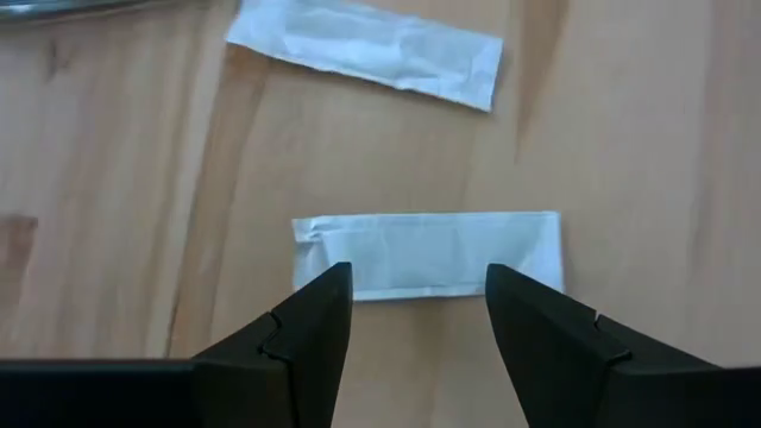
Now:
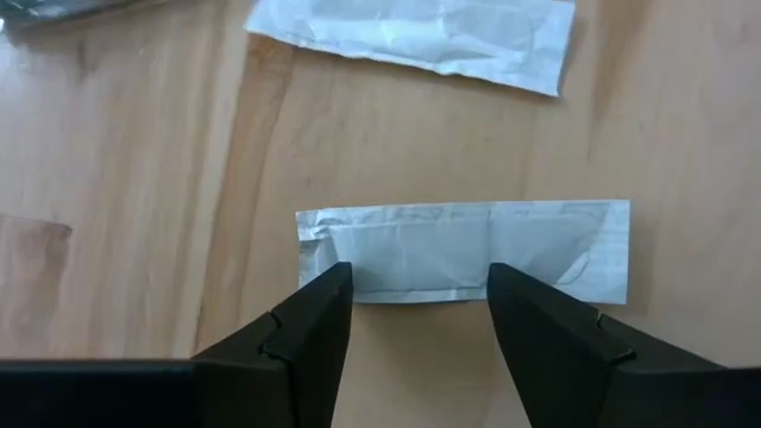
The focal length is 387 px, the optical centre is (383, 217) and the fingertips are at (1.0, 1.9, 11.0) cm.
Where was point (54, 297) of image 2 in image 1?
[17, 289]
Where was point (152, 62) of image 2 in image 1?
[129, 62]
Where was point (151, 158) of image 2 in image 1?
[126, 153]
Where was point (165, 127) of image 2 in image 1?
[142, 124]
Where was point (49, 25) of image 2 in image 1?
[17, 22]
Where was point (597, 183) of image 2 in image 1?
[523, 187]
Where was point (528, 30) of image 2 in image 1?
[467, 57]
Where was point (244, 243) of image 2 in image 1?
[220, 234]
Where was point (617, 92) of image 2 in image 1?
[535, 111]
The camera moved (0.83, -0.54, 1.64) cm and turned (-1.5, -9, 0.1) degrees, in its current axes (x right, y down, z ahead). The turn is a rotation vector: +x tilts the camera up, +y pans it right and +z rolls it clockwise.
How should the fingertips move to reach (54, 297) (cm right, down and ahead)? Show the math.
Same point in image 1: (17, 289)
Lens distortion: small
With the camera's turn undone = (17, 289) rotated by (1.5, 9, -0.1) degrees = (119, 271)
Shift in x = 119 - 54 = 65 px
Pixels from centre = 119 - 383 = -264 px
Depth = (focal length * move right - pixels from centre * move ahead) / shift = (387 * 0.83 - (-264) * 1.64) / 65 = (321.21 - (-432.96)) / 65 = 754.17 / 65 = 11.6 cm
Right of the camera ≈ -10.0 cm
Down from the camera ≈ 2.5 cm
Offset = (right, down, depth) - fingertips = (-10.0, 2.5, 11.6) - (1.0, 1.9, 11.0) = (-11.0, 0.6, 0.6) cm
Between the fingers? no
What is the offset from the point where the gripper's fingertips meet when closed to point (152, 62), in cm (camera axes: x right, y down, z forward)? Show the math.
Same point in image 1: (129, 62)
Lens distortion: small
With the camera's turn undone = (129, 62) rotated by (1.5, 9, -0.1) degrees = (206, 64)
Shift in x = 206 - 152 = 54 px
Pixels from centre = 206 - 383 = -177 px
Depth = (focal length * move right - pixels from centre * move ahead) / shift = (387 * 0.83 - (-177) * 1.64) / 54 = (321.21 - (-290.28)) / 54 = 611.49 / 54 = 11.3 cm
Right of the camera = (x - centre x) * depth / focal length = (152 - 383) * 11.3 / 387 = -6.7 cm
Down from the camera = (y - centre y) * depth / focal length = (62 - 217) * 11.3 / 387 = -4.5 cm
Offset = (right, down, depth) - fingertips = (-6.7, -4.5, 11.3) - (1.0, 1.9, 11.0) = (-7.7, -6.4, 0.3) cm
Between the fingers? no
